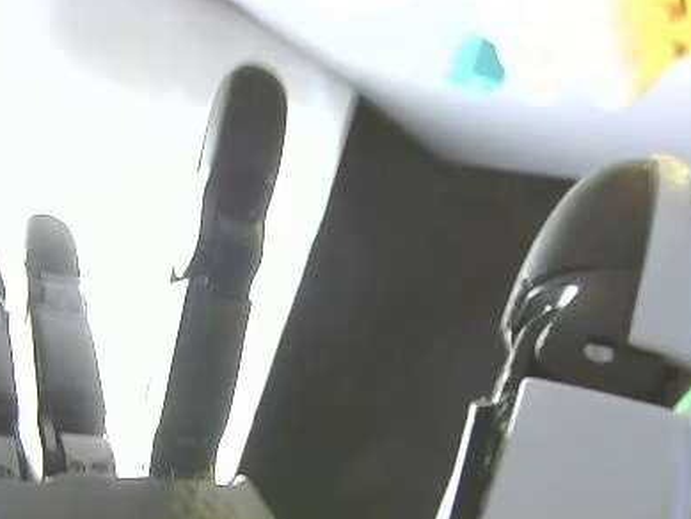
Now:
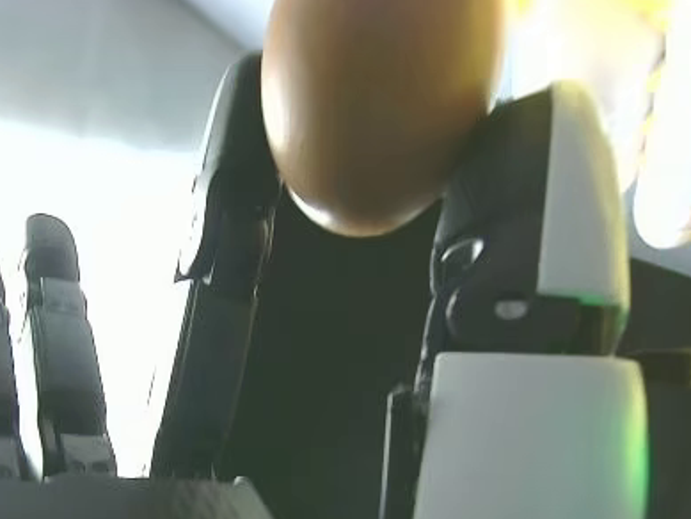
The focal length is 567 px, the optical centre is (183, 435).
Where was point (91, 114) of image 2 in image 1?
[171, 88]
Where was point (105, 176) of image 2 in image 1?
[182, 135]
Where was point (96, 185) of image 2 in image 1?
[175, 141]
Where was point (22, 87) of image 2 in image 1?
[121, 69]
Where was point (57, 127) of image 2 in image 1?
[146, 97]
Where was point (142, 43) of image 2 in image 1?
[208, 37]
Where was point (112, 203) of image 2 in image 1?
[188, 156]
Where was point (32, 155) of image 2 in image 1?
[128, 117]
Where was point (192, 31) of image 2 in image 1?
[246, 28]
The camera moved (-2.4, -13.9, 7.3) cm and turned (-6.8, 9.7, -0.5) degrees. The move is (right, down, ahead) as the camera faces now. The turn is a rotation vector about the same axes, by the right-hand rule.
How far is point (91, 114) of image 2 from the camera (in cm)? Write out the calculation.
Same point in image 1: (171, 88)
Lens distortion: too large to triangulate
Depth ≈ 32.9 cm
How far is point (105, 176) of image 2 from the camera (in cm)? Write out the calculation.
Same point in image 1: (182, 135)
Lens distortion: small
With the camera's turn undone = (182, 135) rotated by (6.8, -9.7, 0.5) degrees = (84, 37)
Shift in y = 37 - 176 = -139 px
Pixels from centre = 37 - 435 = -398 px
Depth = (focal length · move down - pixels from centre · move ahead) / shift = (567 · (-13.9) - (-398) · 7.3) / (-139) = (-7881.3 - (-2905.4)) / (-139) = -4975.9 / (-139) = 35.8 cm
